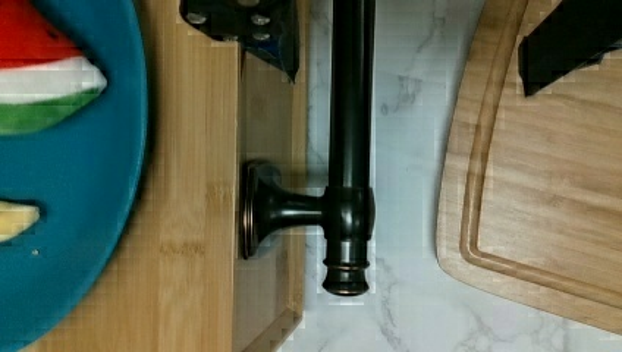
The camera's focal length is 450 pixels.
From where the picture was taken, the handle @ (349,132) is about 0.228 metres away.
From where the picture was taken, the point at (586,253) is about 0.273 metres away.
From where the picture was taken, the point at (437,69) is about 0.304 metres away.
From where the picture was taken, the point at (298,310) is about 0.315 metres away.
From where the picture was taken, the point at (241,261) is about 0.224 metres away.
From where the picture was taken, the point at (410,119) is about 0.309 metres away.
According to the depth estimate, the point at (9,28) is 0.177 metres from the camera.
